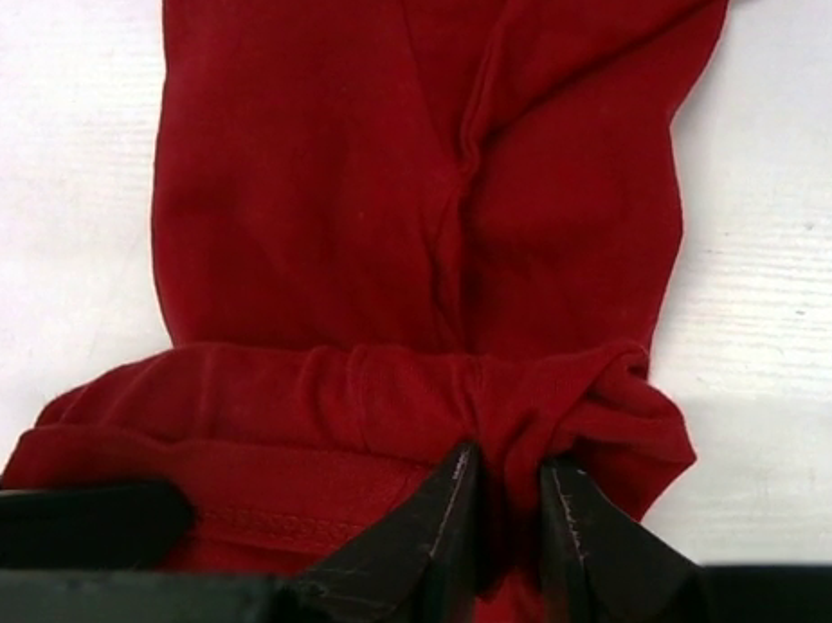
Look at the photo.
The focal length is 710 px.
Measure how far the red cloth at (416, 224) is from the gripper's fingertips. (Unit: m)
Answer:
0.075
